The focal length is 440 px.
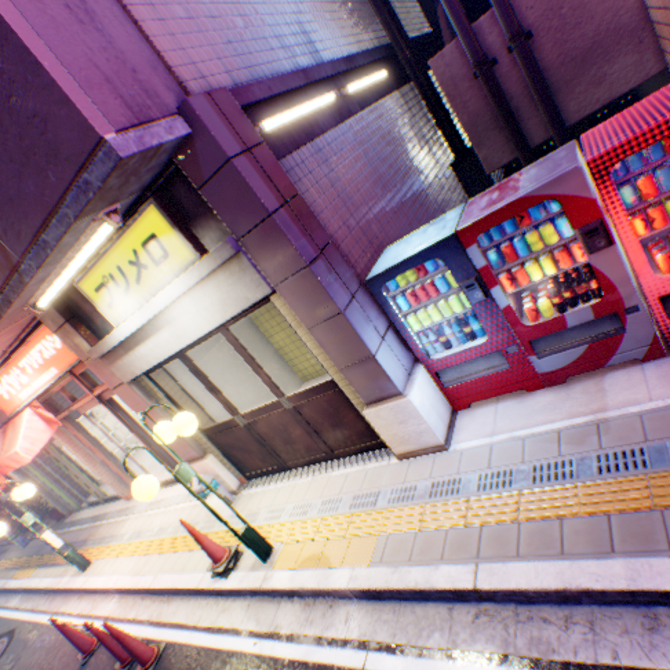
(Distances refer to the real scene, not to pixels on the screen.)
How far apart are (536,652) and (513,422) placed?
2.26m

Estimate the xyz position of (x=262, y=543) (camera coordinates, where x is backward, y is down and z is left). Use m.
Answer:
(-5.41, 2.66, 0.92)

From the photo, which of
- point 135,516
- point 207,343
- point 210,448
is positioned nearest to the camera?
point 210,448

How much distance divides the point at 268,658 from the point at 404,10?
1358 centimetres

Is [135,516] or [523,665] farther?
[135,516]

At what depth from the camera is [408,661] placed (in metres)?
3.51

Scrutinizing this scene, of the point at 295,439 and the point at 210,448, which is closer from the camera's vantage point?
the point at 295,439

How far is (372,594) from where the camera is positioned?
4.15m

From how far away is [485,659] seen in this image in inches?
125

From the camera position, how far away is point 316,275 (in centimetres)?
445

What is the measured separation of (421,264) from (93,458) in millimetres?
9477

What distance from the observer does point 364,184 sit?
6287 mm

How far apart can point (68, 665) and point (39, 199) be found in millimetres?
7194

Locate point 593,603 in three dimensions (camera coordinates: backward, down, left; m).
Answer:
(-3.04, 1.92, -1.84)

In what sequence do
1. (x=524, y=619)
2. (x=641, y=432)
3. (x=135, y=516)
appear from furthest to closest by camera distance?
(x=135, y=516) > (x=641, y=432) > (x=524, y=619)

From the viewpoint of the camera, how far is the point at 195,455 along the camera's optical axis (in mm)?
7276

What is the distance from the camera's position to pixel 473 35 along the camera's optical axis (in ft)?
22.2

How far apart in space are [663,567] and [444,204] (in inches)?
279

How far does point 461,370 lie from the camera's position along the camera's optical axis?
5.20 metres

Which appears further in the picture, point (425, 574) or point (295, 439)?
point (295, 439)

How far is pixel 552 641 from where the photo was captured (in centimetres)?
301

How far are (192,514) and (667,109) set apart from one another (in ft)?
27.5

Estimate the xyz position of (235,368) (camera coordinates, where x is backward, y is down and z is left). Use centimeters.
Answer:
(-854, 68, 195)
